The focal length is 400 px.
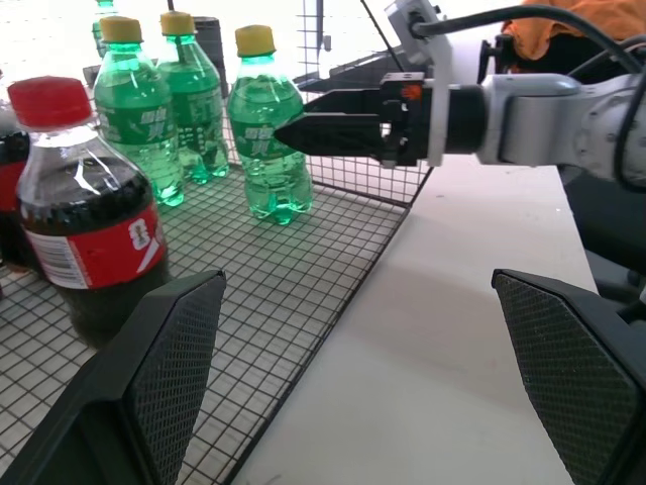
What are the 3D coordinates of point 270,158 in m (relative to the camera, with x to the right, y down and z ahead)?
(-0.042, -0.069, 0.324)

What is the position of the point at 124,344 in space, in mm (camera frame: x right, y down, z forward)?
(-32, 16, 65)

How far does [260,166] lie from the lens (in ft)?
1.082

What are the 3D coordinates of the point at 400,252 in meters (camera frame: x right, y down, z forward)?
(0.067, 0.007, 0.346)

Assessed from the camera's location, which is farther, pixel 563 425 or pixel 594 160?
pixel 594 160

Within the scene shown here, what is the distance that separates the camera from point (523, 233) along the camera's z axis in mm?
374

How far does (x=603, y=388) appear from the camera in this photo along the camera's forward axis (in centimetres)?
6.3

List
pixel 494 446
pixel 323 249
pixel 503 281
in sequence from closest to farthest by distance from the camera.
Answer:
pixel 503 281 < pixel 494 446 < pixel 323 249

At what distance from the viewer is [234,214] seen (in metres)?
0.393

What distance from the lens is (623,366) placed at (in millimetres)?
60

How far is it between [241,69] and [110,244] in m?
0.174

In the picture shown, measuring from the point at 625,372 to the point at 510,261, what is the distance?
0.300 meters

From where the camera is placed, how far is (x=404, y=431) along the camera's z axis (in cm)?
21.4

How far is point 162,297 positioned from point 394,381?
19.2cm

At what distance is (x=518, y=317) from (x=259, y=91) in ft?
0.847

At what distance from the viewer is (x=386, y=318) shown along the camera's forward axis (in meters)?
0.281

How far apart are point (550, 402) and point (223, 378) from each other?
0.198 metres

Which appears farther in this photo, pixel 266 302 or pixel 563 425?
pixel 266 302

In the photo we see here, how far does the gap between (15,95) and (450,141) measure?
0.781 feet

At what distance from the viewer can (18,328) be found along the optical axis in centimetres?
26.4

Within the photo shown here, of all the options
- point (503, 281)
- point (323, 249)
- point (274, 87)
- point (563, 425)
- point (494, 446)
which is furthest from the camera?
point (323, 249)

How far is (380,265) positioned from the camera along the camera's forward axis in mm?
330

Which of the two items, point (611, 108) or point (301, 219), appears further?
point (301, 219)
